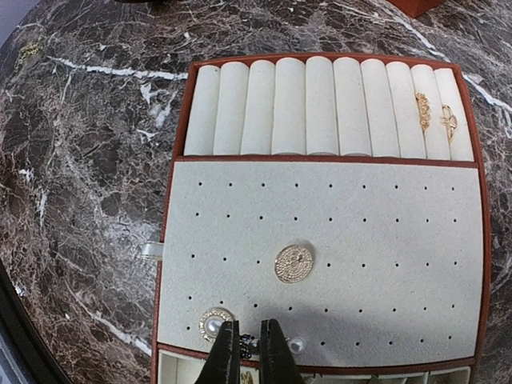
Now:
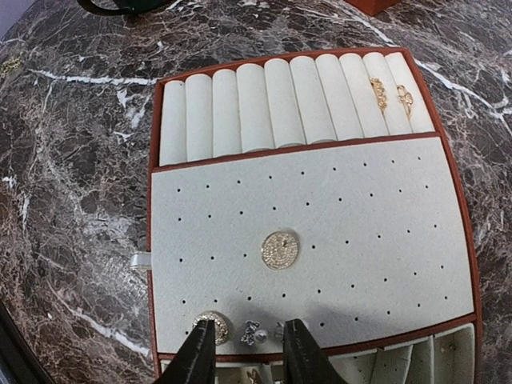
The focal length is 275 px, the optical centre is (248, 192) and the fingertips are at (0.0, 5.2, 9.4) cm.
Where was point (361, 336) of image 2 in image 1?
[358, 361]
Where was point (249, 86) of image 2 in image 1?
[287, 82]
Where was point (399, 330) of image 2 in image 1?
[397, 362]
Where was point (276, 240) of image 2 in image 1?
[292, 253]
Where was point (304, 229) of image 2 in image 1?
[322, 245]
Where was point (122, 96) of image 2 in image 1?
[145, 91]
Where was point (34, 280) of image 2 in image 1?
[52, 279]
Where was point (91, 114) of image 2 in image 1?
[113, 108]
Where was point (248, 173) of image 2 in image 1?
[274, 177]
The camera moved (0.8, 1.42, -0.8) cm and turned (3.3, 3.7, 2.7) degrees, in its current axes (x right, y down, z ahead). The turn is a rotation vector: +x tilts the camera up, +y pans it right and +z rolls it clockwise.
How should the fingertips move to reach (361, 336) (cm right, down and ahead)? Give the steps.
Same point in image 1: (358, 361)
Lens distortion: too large to triangulate
Estimated depth ≈ 9.6 cm
Right of the camera ≈ 4.6 cm
Down from the camera ≈ 5.9 cm
Offset = (right, down, depth) - fingertips = (4.6, 5.9, 9.6) - (0.0, 5.2, 9.4) = (4.6, 0.7, 0.2) cm
Between the fingers? maybe
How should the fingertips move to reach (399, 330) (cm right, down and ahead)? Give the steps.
Same point in image 1: (397, 362)
Lens distortion: too large to triangulate
Estimated depth ≈ 9.3 cm
Right of the camera ≈ 6.3 cm
Down from the camera ≈ 5.8 cm
Offset = (right, down, depth) - fingertips = (6.3, 5.8, 9.3) - (0.0, 5.2, 9.4) = (6.3, 0.6, -0.1) cm
Between the fingers? no
